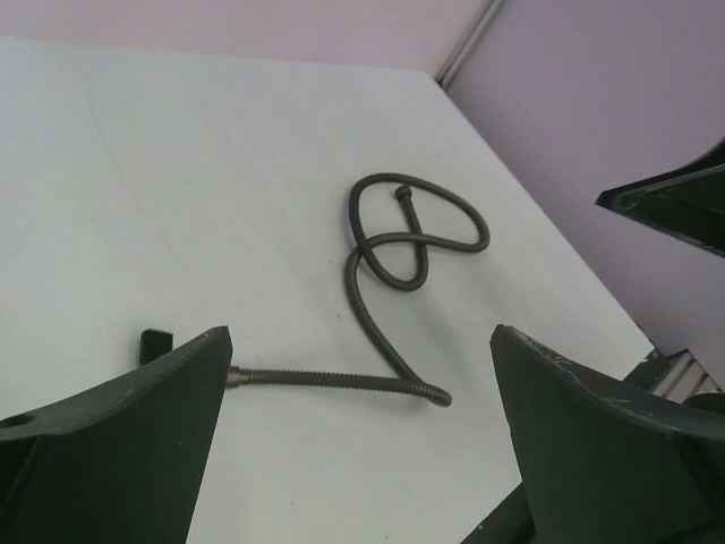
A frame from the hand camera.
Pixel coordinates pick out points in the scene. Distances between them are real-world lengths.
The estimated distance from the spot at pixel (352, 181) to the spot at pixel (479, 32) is 20.9 in.
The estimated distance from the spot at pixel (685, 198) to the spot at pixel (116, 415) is 14.0 in.
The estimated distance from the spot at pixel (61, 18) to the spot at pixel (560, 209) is 33.0 in.
